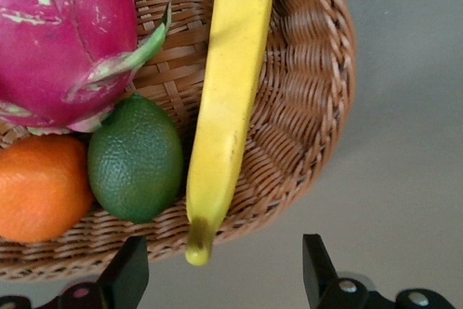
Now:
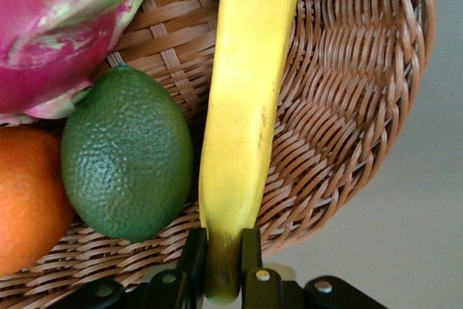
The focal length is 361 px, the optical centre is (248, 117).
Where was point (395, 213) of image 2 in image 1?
[343, 215]
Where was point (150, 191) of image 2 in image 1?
[150, 186]
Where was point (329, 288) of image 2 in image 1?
on the gripper
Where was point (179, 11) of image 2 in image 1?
[180, 54]
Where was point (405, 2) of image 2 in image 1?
[334, 66]
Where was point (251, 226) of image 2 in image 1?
[223, 215]
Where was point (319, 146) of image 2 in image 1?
[276, 160]
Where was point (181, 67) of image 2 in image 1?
[178, 95]
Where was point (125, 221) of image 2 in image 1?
[131, 207]
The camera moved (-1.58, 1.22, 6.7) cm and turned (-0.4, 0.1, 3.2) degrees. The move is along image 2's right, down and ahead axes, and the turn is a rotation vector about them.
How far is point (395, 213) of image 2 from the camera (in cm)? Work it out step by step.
Same point in image 1: (343, 215)
Lens distortion: small
Without the rotation = (343, 215) rotated by (0.4, -0.1, -3.2) degrees = (347, 207)
Shift in x = 347 - 395 = -48 px
Pixels from centre = 347 - 248 = 99 px
Depth = (focal length × move right - pixels from centre × move ahead) / shift = (361 × (-1.58) - 99 × 6.7) / (-48) = (-570.38 - 663.3) / (-48) = -1233.68 / (-48) = 25.7 cm
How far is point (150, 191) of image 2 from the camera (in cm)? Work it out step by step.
Same point in image 1: (150, 186)
Lens distortion: small
Without the rotation = (150, 186) rotated by (0.4, -0.1, -3.2) degrees = (153, 189)
Shift in x = 153 - 150 = 3 px, too small to triangulate
Depth ≈ 16.1 cm
